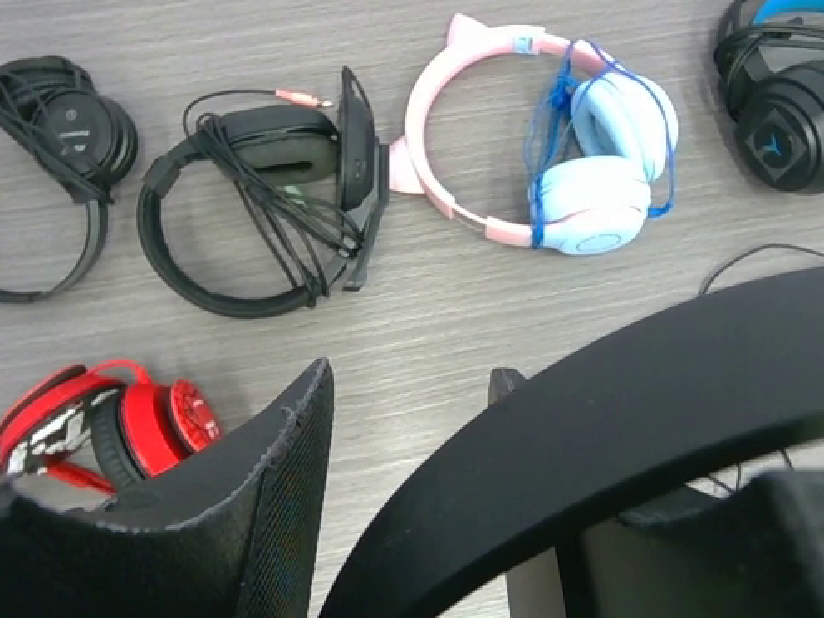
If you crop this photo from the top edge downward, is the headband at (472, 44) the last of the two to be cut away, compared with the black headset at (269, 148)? No.
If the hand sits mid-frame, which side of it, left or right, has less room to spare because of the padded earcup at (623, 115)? Right.
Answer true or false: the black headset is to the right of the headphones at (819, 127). False.
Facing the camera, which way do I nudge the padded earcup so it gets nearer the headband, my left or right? Right.
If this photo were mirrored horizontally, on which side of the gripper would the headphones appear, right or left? Left.
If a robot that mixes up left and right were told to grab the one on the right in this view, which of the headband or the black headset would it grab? The black headset.
